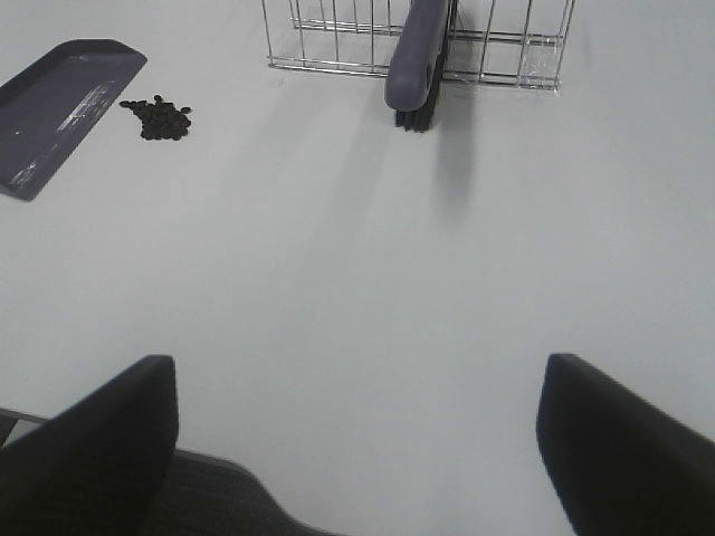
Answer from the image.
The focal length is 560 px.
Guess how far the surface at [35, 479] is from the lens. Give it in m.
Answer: About 0.071 meters.
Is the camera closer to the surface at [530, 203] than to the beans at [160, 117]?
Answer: Yes.
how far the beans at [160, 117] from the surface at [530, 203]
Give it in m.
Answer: About 0.353 meters.
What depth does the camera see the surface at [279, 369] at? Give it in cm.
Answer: About 37.6 centimeters.
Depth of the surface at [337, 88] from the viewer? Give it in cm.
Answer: About 56.5 centimeters.
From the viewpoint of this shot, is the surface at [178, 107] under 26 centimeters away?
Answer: No.
